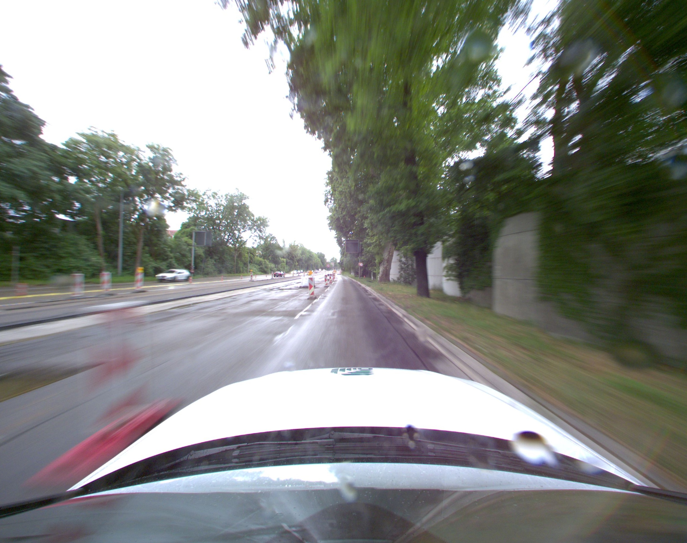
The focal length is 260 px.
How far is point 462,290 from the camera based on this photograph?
14314mm

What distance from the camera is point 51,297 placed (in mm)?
13570

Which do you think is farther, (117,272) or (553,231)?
(117,272)

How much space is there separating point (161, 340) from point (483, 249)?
13.2m

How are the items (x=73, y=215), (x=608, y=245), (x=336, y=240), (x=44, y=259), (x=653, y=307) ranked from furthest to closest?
(x=336, y=240)
(x=73, y=215)
(x=44, y=259)
(x=608, y=245)
(x=653, y=307)

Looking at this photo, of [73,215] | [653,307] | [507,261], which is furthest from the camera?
[73,215]

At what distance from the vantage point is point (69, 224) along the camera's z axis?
1264 inches

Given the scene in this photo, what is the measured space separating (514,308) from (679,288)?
142 inches

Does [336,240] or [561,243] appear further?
[336,240]

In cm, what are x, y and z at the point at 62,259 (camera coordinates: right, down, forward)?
(-2565, -92, 2311)

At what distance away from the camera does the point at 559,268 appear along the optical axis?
22.3 ft

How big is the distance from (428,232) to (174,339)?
11.6m

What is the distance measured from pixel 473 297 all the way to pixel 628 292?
291 inches

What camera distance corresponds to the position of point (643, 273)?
5768 mm

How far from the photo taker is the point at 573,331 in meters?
6.63

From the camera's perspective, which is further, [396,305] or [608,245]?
[396,305]

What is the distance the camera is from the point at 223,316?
8.87 meters

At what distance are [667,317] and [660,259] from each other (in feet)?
3.98

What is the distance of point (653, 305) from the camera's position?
5.63m

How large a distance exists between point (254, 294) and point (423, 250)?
442 inches

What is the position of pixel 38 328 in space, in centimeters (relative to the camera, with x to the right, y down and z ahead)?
(-841, 158, 698)

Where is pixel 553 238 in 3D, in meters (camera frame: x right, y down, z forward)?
(5.47, -0.83, 6.87)

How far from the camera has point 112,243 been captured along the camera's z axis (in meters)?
31.6
